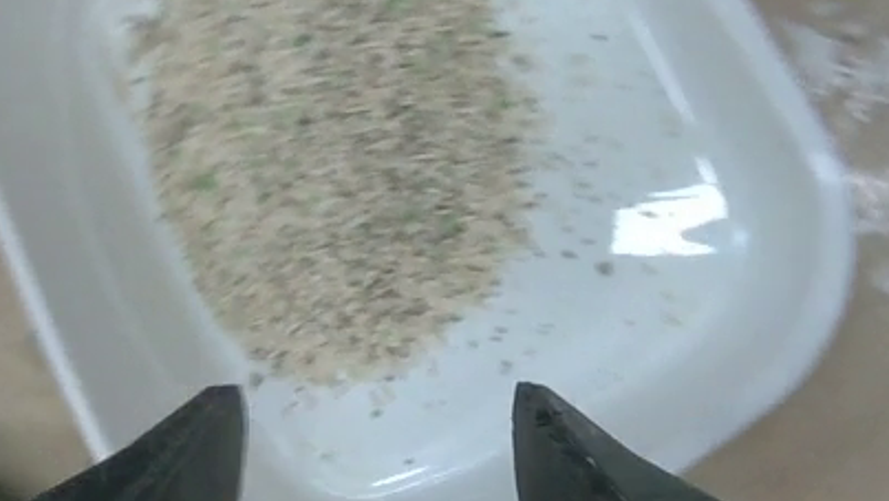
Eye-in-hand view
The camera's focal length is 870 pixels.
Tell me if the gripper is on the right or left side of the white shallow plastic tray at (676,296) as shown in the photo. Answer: left
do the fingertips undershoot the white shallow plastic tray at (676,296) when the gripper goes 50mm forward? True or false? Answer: true
